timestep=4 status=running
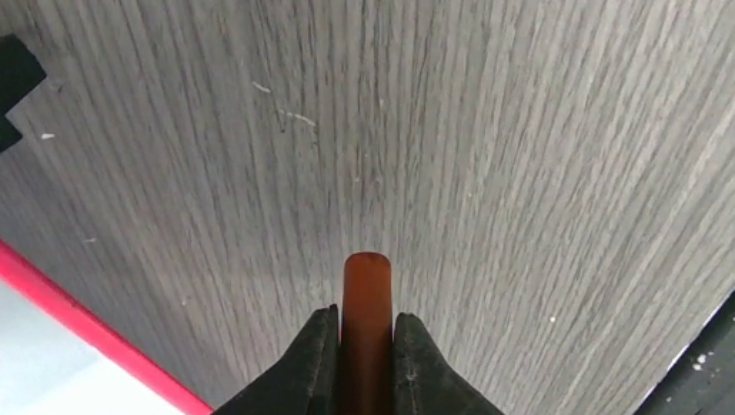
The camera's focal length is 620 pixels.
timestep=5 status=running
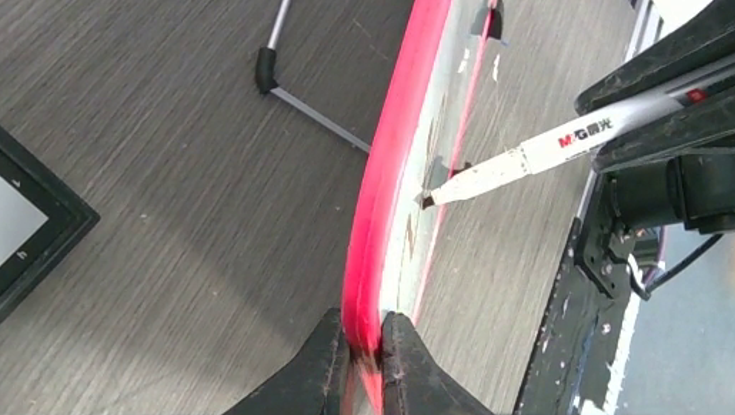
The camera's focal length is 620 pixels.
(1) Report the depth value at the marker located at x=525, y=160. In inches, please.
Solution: 6.9 in.
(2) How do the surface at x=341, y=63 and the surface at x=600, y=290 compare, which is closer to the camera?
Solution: The surface at x=341, y=63.
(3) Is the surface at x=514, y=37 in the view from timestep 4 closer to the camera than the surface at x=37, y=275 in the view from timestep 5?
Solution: Yes.
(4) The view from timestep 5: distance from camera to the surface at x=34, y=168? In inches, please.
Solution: 10.1 in.
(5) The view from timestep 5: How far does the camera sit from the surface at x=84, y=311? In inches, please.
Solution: 10.9 in.
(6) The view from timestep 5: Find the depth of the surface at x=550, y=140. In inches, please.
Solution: 6.8 in.
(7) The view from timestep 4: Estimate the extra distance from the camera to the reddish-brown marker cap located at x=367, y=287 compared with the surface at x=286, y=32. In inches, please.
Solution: 0.9 in.
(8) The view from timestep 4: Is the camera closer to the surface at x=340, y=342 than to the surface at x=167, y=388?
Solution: Yes.
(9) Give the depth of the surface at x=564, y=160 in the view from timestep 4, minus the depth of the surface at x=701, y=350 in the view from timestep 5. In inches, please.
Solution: -22.3 in.
